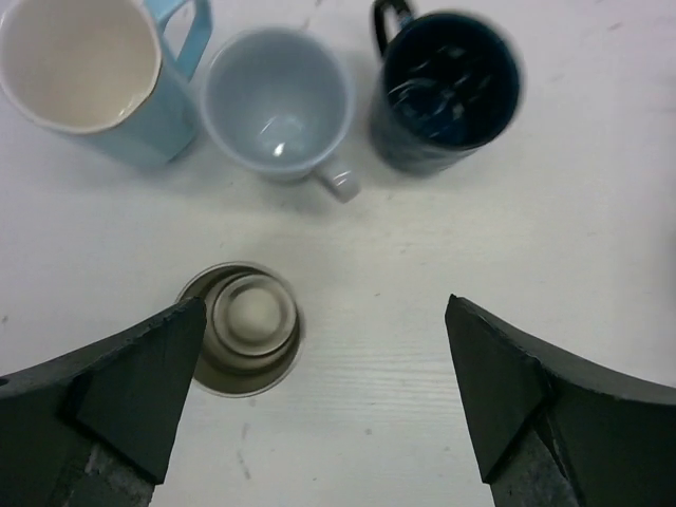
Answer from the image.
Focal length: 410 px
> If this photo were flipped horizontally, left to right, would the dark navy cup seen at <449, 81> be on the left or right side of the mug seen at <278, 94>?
left
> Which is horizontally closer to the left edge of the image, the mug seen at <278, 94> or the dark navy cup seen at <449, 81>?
the mug
